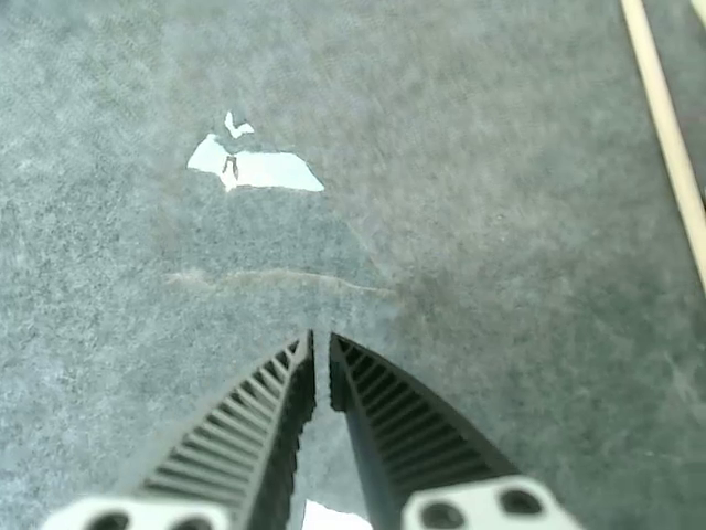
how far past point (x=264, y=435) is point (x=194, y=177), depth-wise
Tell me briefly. Looks like 110 mm.
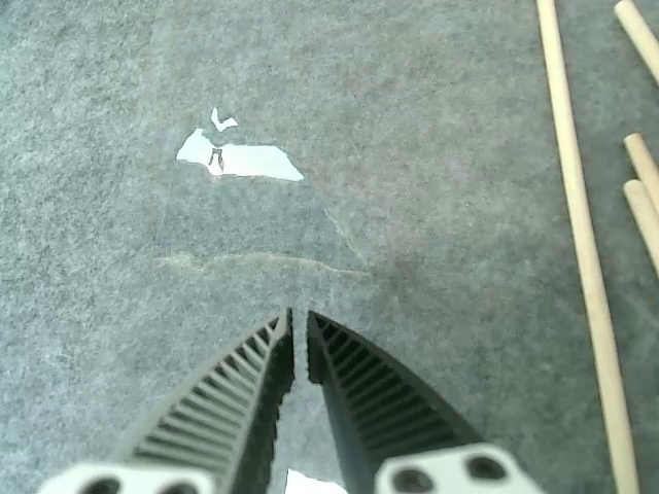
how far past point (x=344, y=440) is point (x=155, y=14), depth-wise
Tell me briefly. Looks like 140 mm.
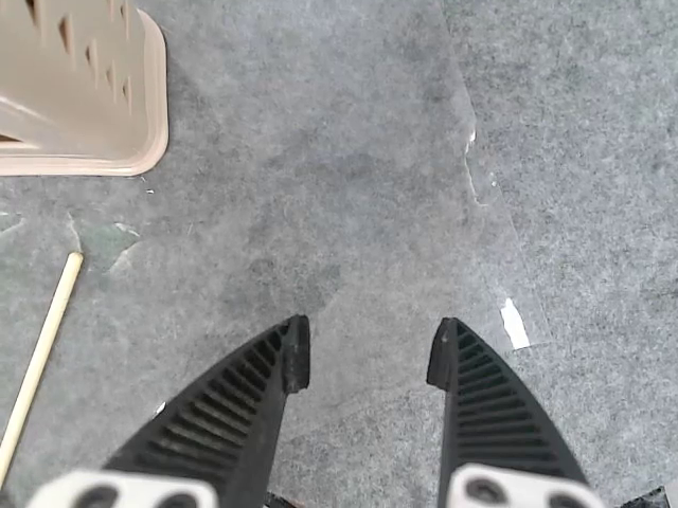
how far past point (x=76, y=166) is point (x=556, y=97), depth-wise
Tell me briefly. Looks like 32 mm.
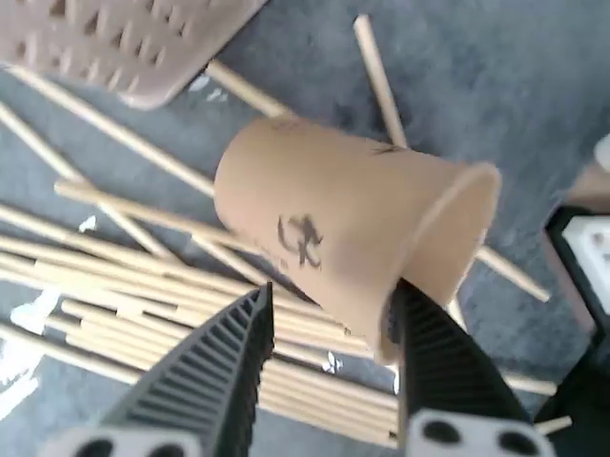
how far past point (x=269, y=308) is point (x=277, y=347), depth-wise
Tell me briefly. Looks like 105 mm.
